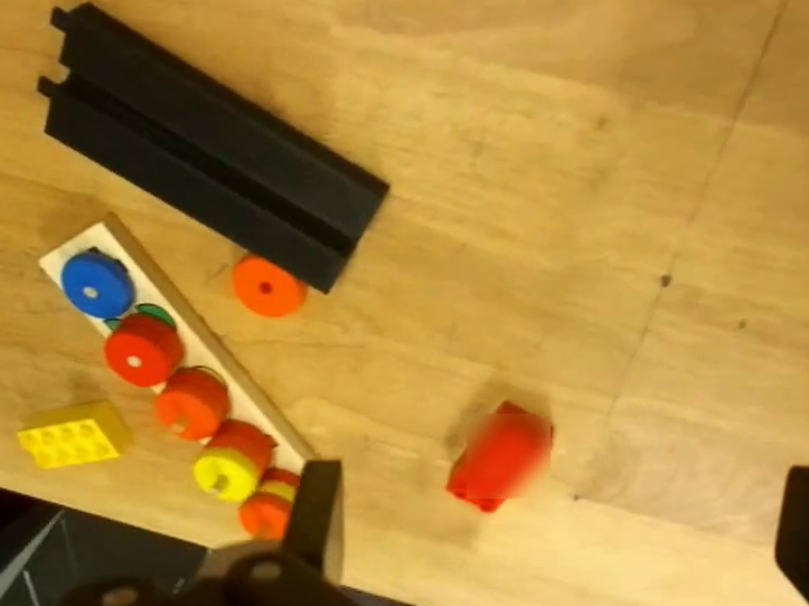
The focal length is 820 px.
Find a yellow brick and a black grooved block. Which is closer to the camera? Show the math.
Yellow brick: pixel (75, 434), depth ≈ 50.3 cm
Black grooved block: pixel (217, 157), depth ≈ 36.9 cm
Comparison: 36.9 < 50.3
Answer: black grooved block
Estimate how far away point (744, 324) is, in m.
0.378
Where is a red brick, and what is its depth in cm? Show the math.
Position in the image: (502, 456)
Opposite edges: (470, 504), (534, 412)
Size in the image = √((534 - 470)² + (504 - 412)²) = 112 px
True size ≈ 6.4 cm
Distance = focal length · true size / size in the image = 820 · 6.4 / 112 = 46.9 cm
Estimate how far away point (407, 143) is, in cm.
36.0
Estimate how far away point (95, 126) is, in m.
0.375
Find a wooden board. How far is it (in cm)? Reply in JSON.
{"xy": [244, 405], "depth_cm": 47.1}
